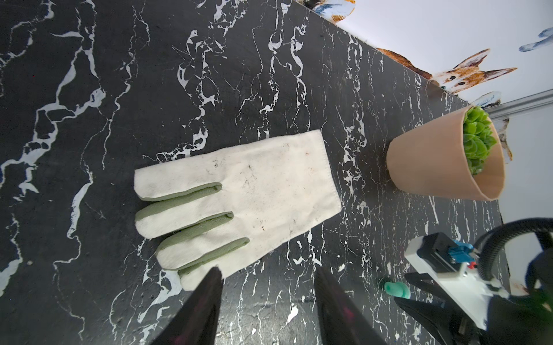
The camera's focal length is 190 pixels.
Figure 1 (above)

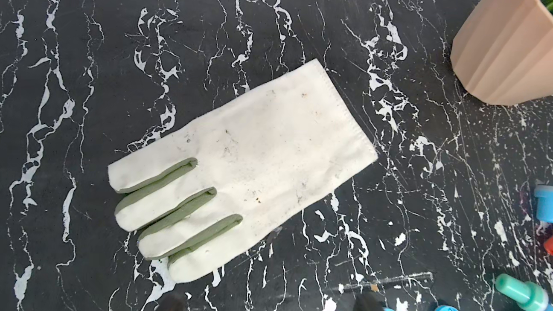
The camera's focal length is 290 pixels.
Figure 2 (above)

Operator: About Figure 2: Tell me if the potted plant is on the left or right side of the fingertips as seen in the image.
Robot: right
